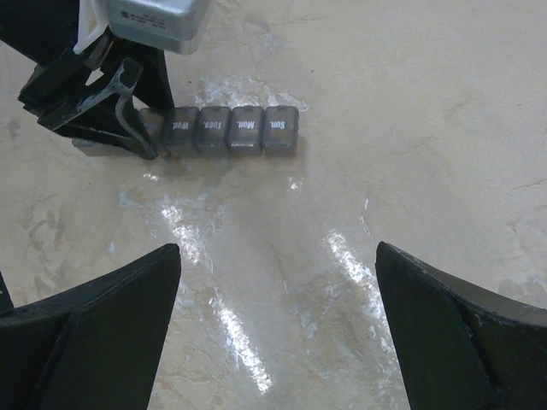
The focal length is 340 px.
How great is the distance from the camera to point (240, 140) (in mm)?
287

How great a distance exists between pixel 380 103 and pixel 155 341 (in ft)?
0.897

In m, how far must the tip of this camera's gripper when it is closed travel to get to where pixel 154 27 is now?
0.126

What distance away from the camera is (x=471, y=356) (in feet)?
0.249

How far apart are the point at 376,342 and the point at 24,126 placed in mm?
410

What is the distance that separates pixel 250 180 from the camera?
12.13 inches

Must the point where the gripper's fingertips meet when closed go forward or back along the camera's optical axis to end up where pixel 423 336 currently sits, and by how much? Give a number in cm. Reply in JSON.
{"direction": "back", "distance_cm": 4.9}

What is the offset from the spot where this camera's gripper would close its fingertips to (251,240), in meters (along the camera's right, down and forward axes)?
(-0.024, 0.009, 0.146)

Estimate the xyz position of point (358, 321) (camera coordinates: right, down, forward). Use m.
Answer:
(0.063, 0.090, 0.270)

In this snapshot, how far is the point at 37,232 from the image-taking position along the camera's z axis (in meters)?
0.326

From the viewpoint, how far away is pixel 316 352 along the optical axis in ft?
0.883

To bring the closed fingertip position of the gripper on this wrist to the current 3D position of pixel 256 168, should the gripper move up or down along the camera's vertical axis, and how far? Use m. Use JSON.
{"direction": "up", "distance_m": 0.056}

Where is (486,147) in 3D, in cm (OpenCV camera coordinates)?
(17.7, -5.4, 28.6)

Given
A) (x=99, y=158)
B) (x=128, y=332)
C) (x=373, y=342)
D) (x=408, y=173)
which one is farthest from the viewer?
(x=99, y=158)

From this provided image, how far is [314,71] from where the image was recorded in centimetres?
32.3

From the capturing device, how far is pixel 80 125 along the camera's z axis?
242 mm

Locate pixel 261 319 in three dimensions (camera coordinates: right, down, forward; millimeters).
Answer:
(-16, 91, 280)

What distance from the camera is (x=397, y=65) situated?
0.314m

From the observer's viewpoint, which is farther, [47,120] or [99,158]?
[99,158]

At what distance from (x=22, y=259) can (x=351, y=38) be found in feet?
1.265

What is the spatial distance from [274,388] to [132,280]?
0.210m

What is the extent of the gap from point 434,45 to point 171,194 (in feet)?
0.933

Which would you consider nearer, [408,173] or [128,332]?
[128,332]

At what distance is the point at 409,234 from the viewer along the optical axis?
279 millimetres

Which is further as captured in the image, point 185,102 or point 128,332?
point 185,102

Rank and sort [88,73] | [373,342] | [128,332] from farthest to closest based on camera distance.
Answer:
[373,342], [88,73], [128,332]

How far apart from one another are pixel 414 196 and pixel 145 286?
0.239 meters
